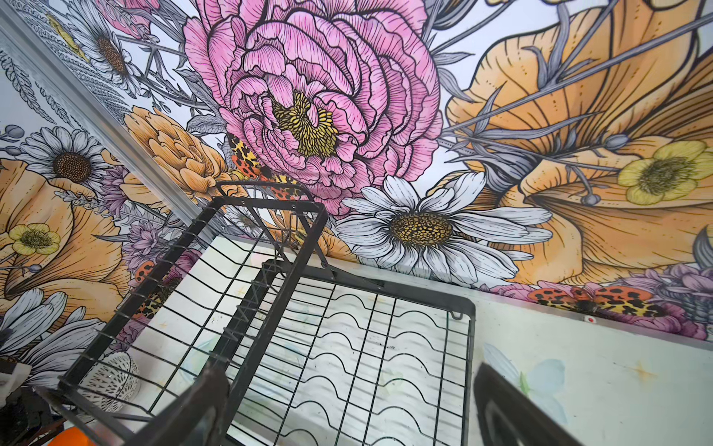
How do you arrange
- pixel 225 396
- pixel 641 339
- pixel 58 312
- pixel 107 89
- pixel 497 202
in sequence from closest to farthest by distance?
pixel 225 396 < pixel 497 202 < pixel 641 339 < pixel 107 89 < pixel 58 312

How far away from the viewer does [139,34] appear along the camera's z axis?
0.342 meters

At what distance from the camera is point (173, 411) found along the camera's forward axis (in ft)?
0.220

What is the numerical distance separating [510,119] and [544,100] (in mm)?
28

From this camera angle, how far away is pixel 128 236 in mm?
596

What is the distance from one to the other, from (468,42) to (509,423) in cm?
25.6

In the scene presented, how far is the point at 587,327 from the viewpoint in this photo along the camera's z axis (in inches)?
14.94

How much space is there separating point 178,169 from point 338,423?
59.6 centimetres

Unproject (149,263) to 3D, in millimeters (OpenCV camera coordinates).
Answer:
(-517, 64, 647)

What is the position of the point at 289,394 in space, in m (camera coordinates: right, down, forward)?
(-0.099, 0.241, 0.409)

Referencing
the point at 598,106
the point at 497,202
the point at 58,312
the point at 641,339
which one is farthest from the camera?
the point at 58,312

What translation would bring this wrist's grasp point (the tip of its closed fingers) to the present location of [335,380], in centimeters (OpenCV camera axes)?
(-2.1, 16.6, 30.9)

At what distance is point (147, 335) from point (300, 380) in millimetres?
428

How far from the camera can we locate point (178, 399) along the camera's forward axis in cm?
7.2

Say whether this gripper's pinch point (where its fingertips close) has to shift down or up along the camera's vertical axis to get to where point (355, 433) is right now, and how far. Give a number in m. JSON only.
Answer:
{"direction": "down", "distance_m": 0.212}

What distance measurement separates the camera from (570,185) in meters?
0.265

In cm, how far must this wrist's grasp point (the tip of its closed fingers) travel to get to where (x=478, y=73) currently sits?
25.9

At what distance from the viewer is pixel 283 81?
0.310m

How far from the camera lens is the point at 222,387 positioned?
3.36 inches

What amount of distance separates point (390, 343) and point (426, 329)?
6.4 cm

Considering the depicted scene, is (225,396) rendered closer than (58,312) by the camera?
Yes

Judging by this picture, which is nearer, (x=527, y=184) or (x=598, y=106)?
(x=598, y=106)

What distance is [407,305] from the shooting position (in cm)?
44.6

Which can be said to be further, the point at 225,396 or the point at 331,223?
the point at 331,223

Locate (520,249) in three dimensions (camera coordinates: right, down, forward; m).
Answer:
(0.245, 0.018, 0.358)

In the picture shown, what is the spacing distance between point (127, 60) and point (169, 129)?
0.112m

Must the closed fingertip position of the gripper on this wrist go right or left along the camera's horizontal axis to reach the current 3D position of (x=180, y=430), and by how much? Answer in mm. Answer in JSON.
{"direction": "left", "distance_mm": 43}
